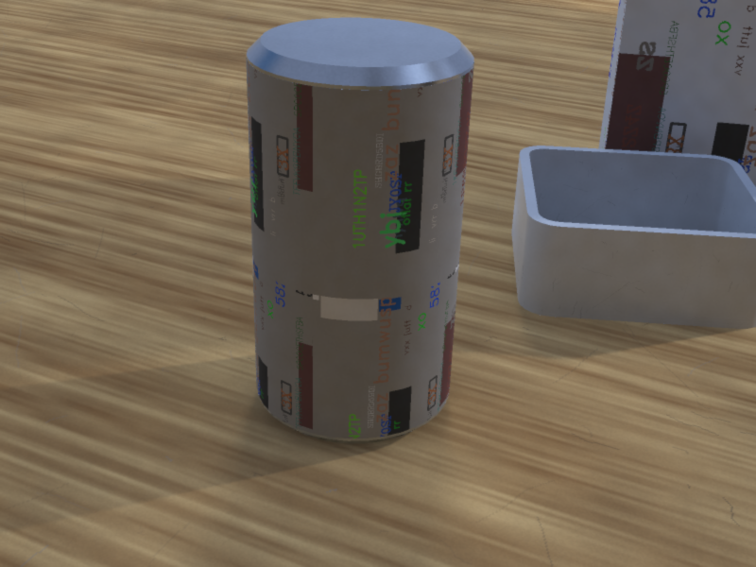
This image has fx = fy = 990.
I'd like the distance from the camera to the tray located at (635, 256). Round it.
about 0.38 m
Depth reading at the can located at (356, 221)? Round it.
about 0.28 m
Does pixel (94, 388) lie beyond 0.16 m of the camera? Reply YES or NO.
YES
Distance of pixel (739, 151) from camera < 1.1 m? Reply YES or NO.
YES
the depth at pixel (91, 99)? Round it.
about 0.63 m
